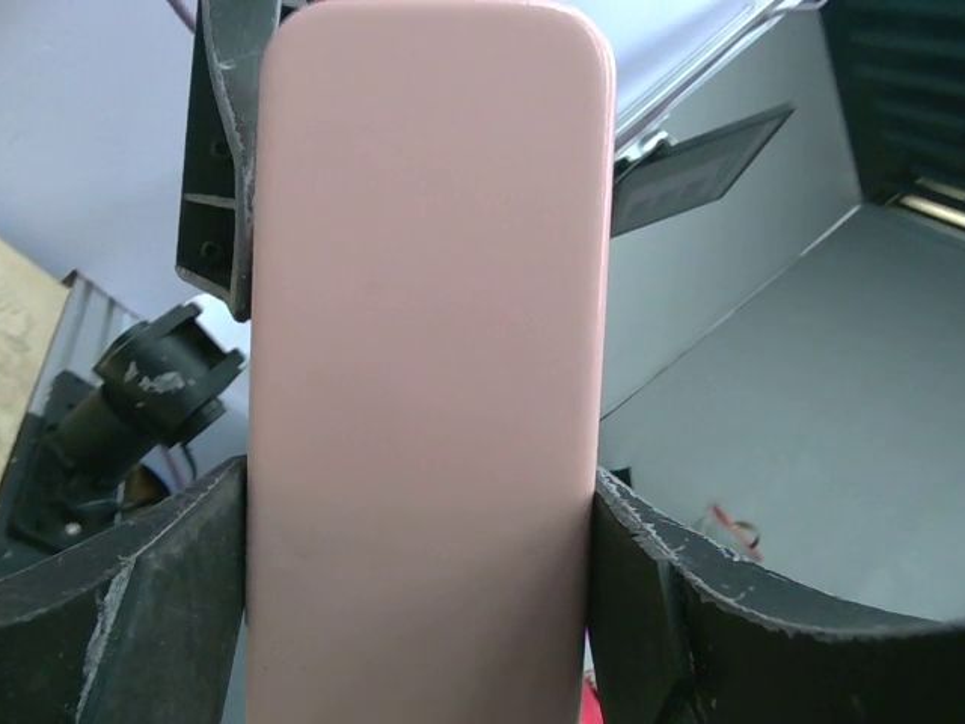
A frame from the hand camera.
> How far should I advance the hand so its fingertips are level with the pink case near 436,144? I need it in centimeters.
2.9
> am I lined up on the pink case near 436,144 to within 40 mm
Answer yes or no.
No
